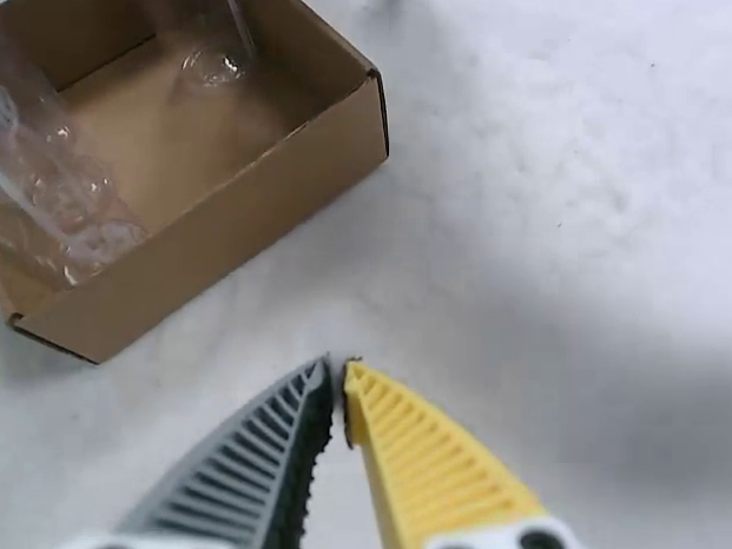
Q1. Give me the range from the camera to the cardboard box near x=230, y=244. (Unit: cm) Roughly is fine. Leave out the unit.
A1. 22

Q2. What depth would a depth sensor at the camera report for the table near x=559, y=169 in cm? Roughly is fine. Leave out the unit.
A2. 24

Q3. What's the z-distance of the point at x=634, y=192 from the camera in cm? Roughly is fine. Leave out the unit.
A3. 23

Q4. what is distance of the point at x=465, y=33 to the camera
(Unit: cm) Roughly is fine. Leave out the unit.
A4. 29

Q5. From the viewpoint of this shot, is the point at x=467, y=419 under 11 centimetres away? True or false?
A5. false

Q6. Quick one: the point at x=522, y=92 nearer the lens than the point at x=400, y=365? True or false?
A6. false

